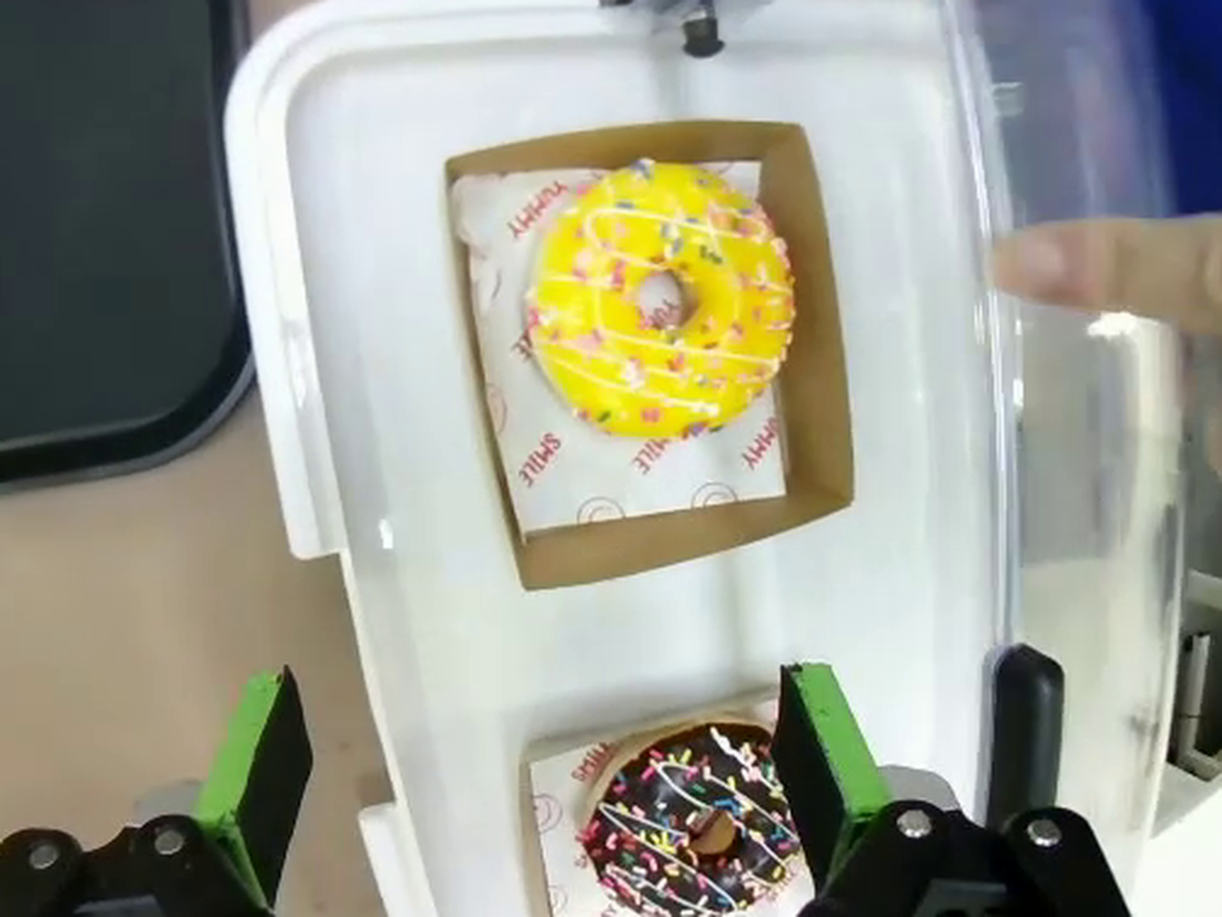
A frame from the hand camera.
narrower than 6.4 cm, the yellow-iced donut at pixel (641, 379)? no
